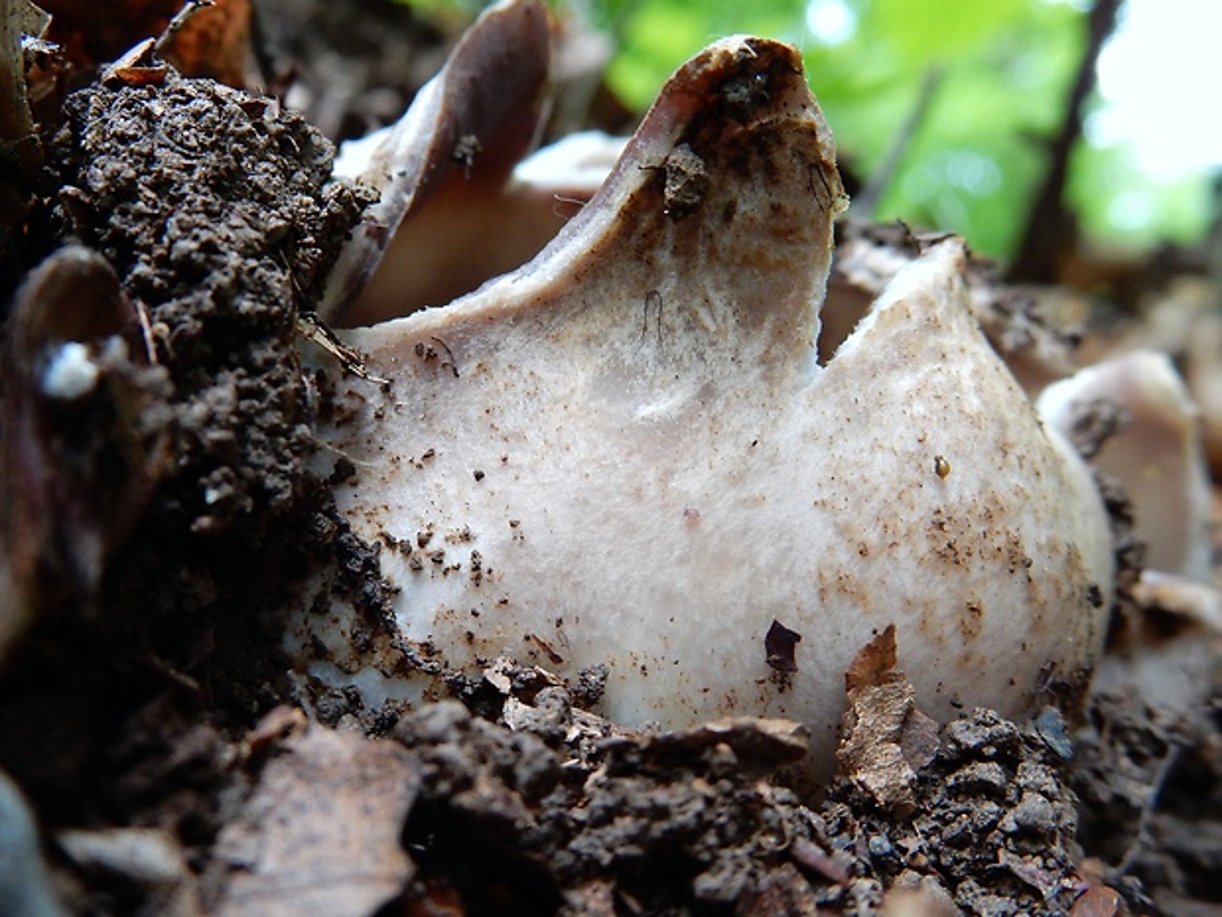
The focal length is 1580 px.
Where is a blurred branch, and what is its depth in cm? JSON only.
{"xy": [897, 146], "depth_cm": 55.0}
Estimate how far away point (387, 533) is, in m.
0.28
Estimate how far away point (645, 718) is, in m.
0.28
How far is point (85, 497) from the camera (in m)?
0.23
